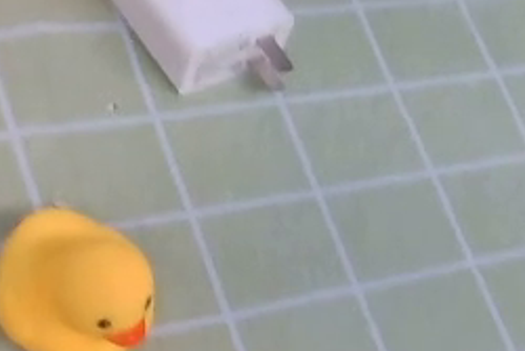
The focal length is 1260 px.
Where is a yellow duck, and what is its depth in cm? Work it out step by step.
Location: (72, 291)
Edges: (1, 254), (147, 333)
Span in the image = √((147 - 1)² + (333 - 254)²) = 166 px
Real span ≈ 5.0 cm
Depth = focal length × real span / span in the image = 1260 × 5.0 / 166 = 38.0 cm
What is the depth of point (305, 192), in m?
0.451
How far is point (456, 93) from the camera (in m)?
0.503
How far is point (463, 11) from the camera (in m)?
0.528
